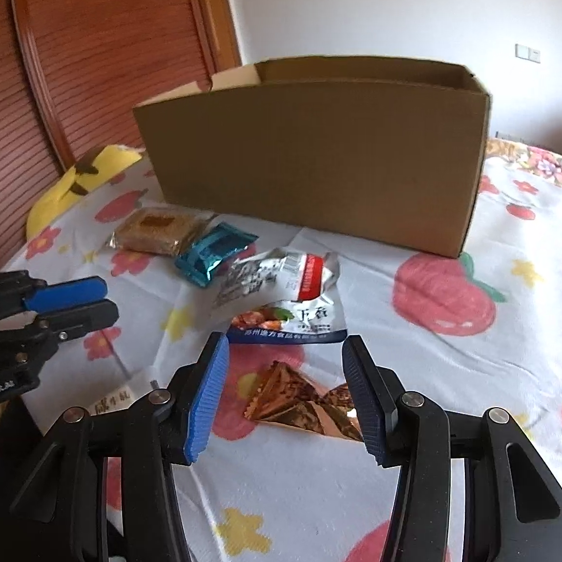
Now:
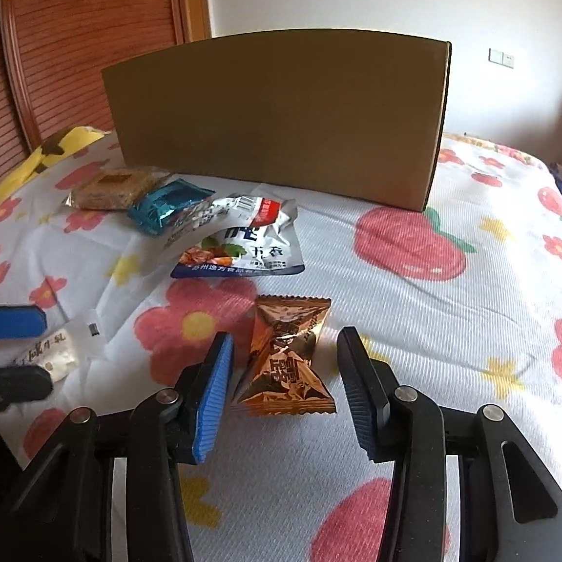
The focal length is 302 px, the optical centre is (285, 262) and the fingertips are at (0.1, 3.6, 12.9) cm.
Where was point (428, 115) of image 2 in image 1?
[466, 170]
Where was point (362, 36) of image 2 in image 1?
[399, 90]
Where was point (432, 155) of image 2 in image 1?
[468, 208]
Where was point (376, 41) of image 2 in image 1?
[414, 94]
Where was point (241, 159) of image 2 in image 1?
[282, 205]
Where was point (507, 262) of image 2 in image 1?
[534, 310]
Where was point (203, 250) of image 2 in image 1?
[253, 311]
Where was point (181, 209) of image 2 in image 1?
[228, 263]
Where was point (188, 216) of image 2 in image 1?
[237, 278]
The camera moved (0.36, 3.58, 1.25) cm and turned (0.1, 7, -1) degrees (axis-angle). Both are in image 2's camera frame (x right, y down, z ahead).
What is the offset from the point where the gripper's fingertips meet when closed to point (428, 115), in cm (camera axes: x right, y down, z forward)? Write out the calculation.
In image 1: (466, 170)
Lens distortion: too large to triangulate
Estimated depth ~ 15.2 cm
Right of the camera ~ 8.7 cm
Down from the camera ~ -8.9 cm
Offset = (right, down, depth) - fingertips = (8.7, -8.9, 15.2) - (0.1, 3.6, 12.9) = (8.6, -12.5, 2.3) cm
Would the fingertips close on that exact spot? no
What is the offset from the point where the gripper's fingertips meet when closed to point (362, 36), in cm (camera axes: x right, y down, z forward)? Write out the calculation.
In image 1: (399, 90)
Lens distortion: too large to triangulate
Estimated depth ~ 13.4 cm
Right of the camera ~ 4.5 cm
Down from the camera ~ -13.1 cm
Offset = (right, down, depth) - fingertips = (4.5, -13.1, 13.4) - (0.1, 3.6, 12.9) = (4.4, -16.7, 0.5) cm
Would the fingertips close on that exact spot? no
